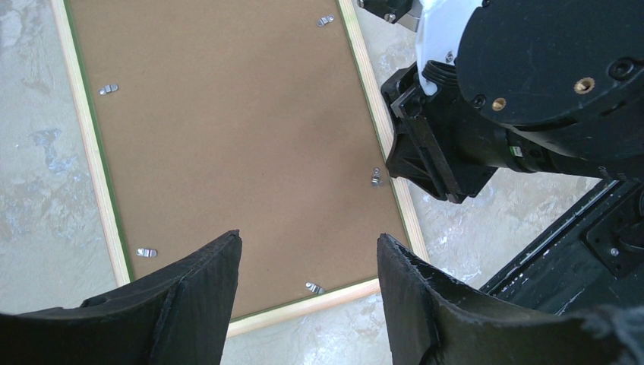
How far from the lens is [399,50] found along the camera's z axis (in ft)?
1.327

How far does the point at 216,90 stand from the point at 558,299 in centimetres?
47.8

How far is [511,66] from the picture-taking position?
9.8 centimetres

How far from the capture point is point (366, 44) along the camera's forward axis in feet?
1.321

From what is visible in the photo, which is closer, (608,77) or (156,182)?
(608,77)

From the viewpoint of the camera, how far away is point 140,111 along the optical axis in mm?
372

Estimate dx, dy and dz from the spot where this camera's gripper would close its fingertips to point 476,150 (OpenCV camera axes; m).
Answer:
(0.096, -0.045, 0.042)

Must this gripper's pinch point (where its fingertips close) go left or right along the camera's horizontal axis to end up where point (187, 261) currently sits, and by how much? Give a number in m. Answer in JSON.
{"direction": "left", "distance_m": 0.036}

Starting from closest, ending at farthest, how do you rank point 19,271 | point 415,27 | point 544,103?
point 544,103 → point 415,27 → point 19,271

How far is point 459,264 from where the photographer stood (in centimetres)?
38.7

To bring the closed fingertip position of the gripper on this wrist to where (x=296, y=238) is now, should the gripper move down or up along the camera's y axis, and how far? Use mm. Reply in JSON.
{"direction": "down", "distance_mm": 35}

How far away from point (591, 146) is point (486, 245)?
32.0 cm

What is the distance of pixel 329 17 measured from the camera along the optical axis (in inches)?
15.53

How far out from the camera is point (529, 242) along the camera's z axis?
0.394m

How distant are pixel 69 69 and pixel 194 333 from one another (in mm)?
424

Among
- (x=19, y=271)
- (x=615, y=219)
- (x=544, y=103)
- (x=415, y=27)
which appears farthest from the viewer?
(x=615, y=219)

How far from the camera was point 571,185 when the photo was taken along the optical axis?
404 mm

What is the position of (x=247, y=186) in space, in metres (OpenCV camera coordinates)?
(-0.090, 0.001, 0.369)

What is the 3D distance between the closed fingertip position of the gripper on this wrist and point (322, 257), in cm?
22.7

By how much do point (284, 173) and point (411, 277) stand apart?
0.292 m

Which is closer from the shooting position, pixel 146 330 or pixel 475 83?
pixel 146 330

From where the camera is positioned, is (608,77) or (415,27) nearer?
(608,77)

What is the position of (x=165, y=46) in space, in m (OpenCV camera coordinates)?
(-0.190, -0.164, 0.380)

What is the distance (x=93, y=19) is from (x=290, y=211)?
1.067ft

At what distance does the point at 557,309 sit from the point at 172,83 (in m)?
0.531

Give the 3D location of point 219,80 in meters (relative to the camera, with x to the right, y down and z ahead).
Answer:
(-0.125, -0.122, 0.379)

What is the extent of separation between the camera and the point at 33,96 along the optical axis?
37.5 cm
